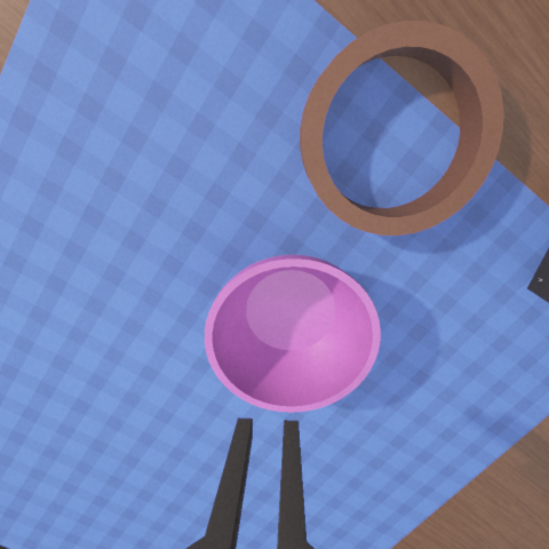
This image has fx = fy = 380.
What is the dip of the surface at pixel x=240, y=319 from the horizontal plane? about 53°
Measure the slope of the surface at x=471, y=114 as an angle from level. about 90°
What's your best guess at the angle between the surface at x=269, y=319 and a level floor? about 0°
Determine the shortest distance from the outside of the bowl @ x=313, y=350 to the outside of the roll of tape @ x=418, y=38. about 2 cm
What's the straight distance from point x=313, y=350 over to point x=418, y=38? about 17 cm
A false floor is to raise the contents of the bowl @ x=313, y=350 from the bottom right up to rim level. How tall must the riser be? about 3 cm
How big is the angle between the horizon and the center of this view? about 69°
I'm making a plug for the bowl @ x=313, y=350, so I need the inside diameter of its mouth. about 8 cm
